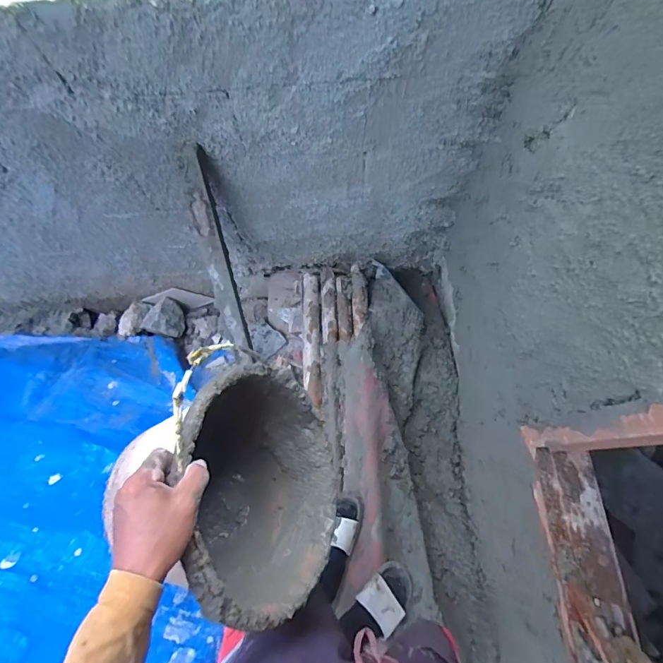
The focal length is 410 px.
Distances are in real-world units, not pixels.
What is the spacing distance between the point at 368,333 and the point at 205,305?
843 mm

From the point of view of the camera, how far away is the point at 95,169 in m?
0.995

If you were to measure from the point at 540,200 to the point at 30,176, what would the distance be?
1200 millimetres

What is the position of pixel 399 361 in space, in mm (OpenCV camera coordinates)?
(224, 88, 1368)

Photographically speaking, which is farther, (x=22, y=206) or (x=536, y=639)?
(x=22, y=206)

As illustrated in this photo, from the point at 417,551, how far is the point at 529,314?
2.529ft

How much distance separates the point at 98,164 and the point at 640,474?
1.730 meters

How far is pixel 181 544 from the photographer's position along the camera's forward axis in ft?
1.239

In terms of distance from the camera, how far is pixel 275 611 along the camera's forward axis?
480mm

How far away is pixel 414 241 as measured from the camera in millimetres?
1389

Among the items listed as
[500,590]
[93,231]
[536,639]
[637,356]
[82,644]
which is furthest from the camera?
[93,231]

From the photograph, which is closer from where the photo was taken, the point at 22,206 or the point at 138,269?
the point at 22,206

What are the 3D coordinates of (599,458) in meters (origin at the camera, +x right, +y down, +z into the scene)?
(0.825, 0.381, 1.316)

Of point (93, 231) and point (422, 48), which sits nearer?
point (422, 48)

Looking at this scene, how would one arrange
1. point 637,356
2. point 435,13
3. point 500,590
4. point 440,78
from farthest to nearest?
1. point 500,590
2. point 440,78
3. point 435,13
4. point 637,356

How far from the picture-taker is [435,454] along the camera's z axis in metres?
1.408

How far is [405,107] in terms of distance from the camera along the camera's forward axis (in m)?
0.850

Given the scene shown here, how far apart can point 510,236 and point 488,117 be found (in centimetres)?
27.5

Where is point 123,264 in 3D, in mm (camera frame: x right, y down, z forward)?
(-746, -250, 1479)

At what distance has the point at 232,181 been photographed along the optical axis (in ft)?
3.507

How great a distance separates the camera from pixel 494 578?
1.174 meters

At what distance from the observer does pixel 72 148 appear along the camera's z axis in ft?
3.061

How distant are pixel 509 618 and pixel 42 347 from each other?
174.9cm
